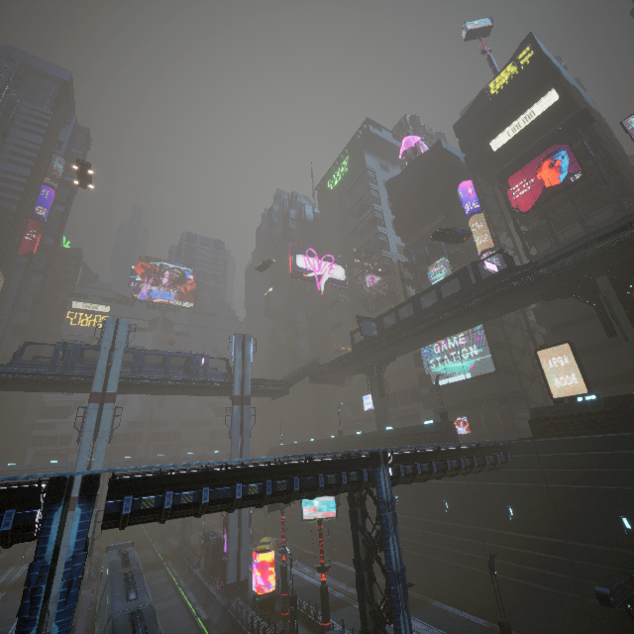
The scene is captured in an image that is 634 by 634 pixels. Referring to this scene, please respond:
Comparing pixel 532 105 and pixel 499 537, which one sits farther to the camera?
pixel 532 105

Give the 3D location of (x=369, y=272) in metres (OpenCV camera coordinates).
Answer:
(11.19, -9.31, 66.94)

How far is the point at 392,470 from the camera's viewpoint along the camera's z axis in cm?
1752

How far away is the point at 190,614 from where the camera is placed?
3030 cm

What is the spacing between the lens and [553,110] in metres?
35.2

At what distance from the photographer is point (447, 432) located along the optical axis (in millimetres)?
29516

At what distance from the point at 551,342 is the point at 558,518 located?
1716cm

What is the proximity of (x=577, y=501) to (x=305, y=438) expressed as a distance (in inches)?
2435

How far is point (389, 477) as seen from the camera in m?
17.2

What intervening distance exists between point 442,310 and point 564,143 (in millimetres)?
23559

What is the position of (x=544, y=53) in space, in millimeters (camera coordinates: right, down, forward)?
(26693, -30880, 37219)

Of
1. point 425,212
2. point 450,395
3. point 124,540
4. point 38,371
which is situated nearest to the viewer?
point 38,371

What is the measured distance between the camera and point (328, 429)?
7369cm

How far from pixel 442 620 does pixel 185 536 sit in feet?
144

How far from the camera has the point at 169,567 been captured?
139 feet

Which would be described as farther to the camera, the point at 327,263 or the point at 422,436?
the point at 327,263

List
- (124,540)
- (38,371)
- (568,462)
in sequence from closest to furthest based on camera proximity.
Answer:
(568,462)
(38,371)
(124,540)

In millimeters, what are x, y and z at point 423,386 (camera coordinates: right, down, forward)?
(14928, 9790, 44438)

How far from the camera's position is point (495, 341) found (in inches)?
1502

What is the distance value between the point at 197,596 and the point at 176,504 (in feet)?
105

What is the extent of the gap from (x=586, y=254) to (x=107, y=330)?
42976 mm

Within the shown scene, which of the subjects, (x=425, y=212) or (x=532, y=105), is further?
(x=425, y=212)

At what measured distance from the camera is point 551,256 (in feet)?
78.0
